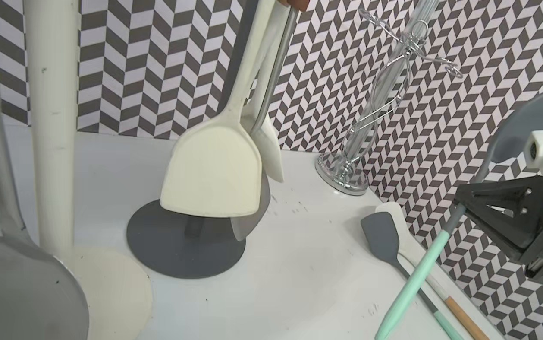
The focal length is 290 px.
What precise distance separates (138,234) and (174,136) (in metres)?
0.239

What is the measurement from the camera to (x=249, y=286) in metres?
0.394

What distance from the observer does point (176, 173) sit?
0.316 metres

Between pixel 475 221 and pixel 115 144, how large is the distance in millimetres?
526

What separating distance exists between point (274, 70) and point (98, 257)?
0.888 feet

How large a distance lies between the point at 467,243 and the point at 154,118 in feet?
2.280

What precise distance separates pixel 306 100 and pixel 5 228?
56.8 centimetres

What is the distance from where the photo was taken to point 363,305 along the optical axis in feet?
1.384

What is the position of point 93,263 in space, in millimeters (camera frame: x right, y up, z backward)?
(-181, -96, -363)

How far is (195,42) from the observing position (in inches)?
20.72

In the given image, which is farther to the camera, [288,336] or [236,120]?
[288,336]

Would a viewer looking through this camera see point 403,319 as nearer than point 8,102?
Yes

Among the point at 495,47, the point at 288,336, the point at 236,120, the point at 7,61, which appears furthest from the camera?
the point at 495,47

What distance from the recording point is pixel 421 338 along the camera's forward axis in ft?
1.328

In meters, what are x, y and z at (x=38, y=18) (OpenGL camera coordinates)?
(-0.103, 0.064, -0.174)

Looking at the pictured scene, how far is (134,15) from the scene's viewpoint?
0.478 meters

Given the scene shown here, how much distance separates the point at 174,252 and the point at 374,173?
0.597m

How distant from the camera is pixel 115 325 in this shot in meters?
0.318

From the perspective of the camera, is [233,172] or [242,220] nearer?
[233,172]

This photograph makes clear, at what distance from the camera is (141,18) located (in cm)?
48.2

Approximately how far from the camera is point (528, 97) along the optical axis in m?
0.491

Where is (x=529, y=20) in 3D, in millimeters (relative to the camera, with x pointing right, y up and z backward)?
(514, 289, -497)

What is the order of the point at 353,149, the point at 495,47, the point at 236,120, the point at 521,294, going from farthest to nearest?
1. the point at 353,149
2. the point at 495,47
3. the point at 521,294
4. the point at 236,120
